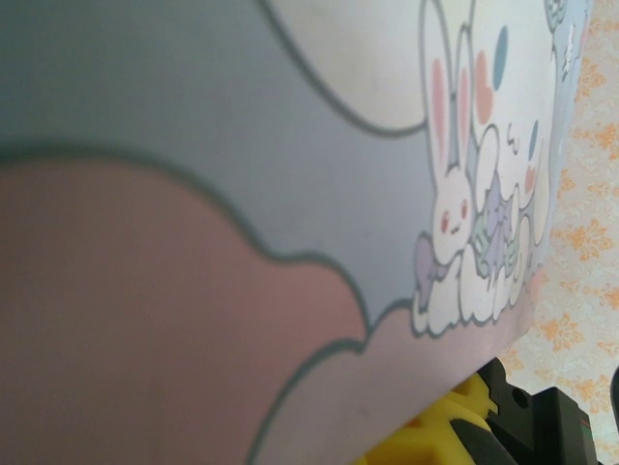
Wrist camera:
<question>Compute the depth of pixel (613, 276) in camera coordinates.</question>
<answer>519 millimetres.</answer>
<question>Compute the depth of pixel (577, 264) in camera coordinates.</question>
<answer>540 millimetres.</answer>
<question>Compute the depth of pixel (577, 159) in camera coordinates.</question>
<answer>533 millimetres.</answer>
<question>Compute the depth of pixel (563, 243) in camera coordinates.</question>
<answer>548 millimetres.</answer>
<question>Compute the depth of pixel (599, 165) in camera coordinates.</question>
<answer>520 millimetres.</answer>
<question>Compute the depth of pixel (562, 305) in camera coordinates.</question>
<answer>553 millimetres.</answer>
